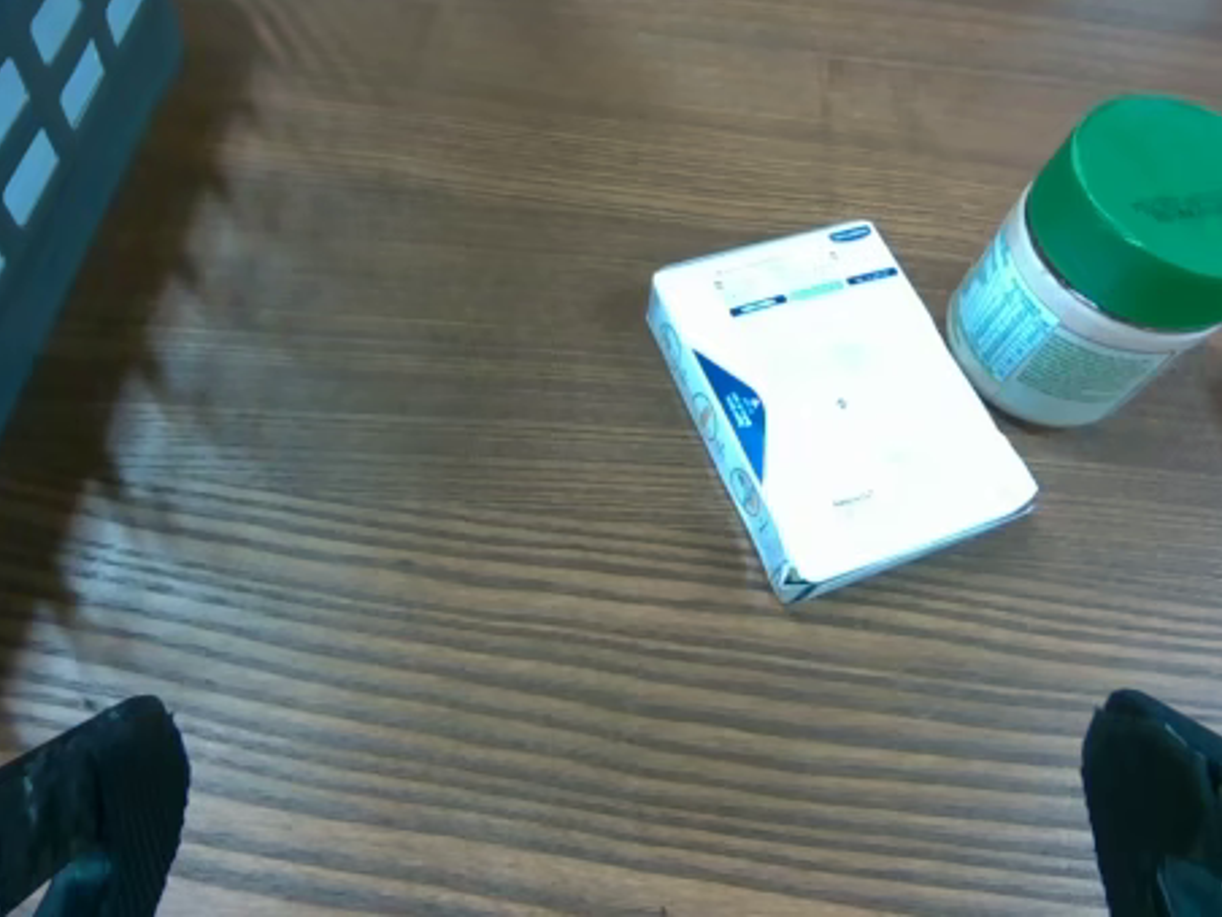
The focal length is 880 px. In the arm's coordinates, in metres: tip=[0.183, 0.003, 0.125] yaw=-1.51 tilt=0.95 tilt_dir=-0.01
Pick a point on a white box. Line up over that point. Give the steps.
White box: pixel (869, 466)
Going straight down, the gripper lands at: (575, 833)
Error right in the picture: about 0.079 m
Error up in the picture: about 0.096 m
Picture right, in the arm's axes = (cos(yaw), sin(yaw)) = (cos(-1.51), sin(-1.51)) = (0.061, -0.998)
Picture up, in the arm's axes = (-sin(yaw), cos(yaw)) = (0.998, 0.061)
Move = error right * picture right + error up * picture up = 0.079 * (0.061, -0.998) + 0.096 * (0.998, 0.061) = (0.101, -0.073) m
Target = tip + move = (0.183, 0.003) + (0.101, -0.073) = (0.284, -0.070) m
Distance to move = sqrt(0.101^2 + (-0.073)^2) = 0.125 m
Already lined up (within 0.02 m)? 0.125 >= 0.02, so no
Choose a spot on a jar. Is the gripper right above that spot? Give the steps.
Jar: pixel (1158, 225)
Going straight down, the gripper lands at: (575, 833)
Error right in the picture: about 0.141 m
Error up in the picture: about 0.141 m
Picture right, in the arm's axes = (cos(yaw), sin(yaw)) = (cos(-1.51), sin(-1.51)) = (0.061, -0.998)
Picture up, in the arm's axes = (-sin(yaw), cos(yaw)) = (0.998, 0.061)
Move = error right * picture right + error up * picture up = 0.141 * (0.061, -0.998) + 0.141 * (0.998, 0.061) = (0.149, -0.132) m
Target = tip + move = (0.183, 0.003) + (0.149, -0.132) = (0.332, -0.129) m
Distance to move = sqrt(0.149^2 + (-0.132)^2) = 0.199 m
Lined up (within 0.02 m)? 0.199 >= 0.02, so no
